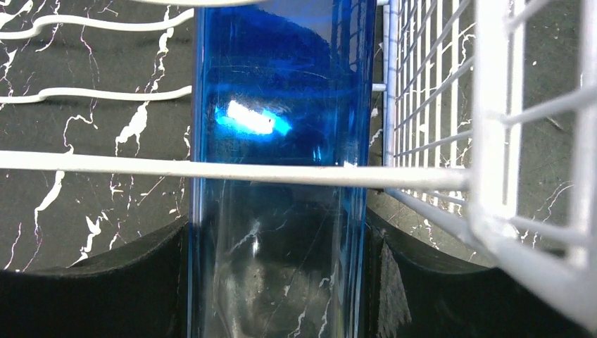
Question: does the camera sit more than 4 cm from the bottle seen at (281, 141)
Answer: yes

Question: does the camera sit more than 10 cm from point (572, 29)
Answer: yes

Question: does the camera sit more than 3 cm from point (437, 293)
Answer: yes

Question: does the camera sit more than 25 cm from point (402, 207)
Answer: no

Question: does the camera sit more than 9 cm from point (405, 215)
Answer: yes

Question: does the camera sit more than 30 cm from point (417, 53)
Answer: no

